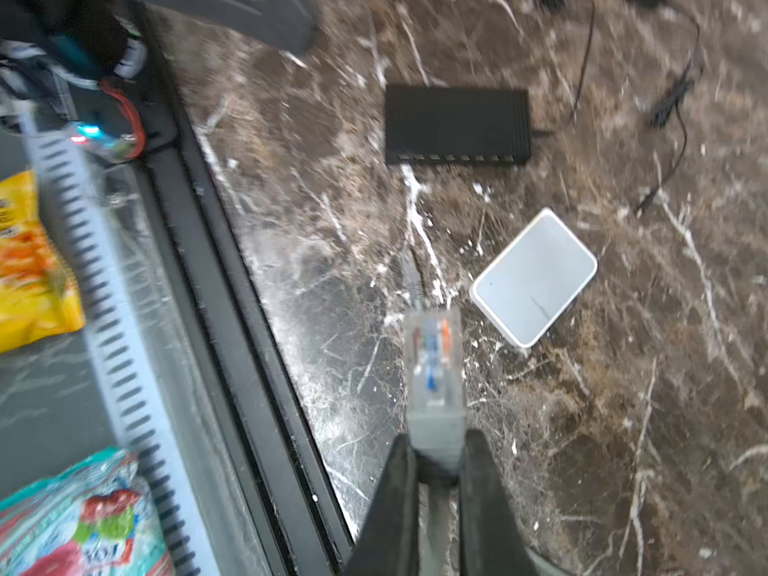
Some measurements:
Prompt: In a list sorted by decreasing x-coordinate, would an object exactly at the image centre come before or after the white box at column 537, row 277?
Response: after

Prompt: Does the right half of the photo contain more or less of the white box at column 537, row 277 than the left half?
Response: more

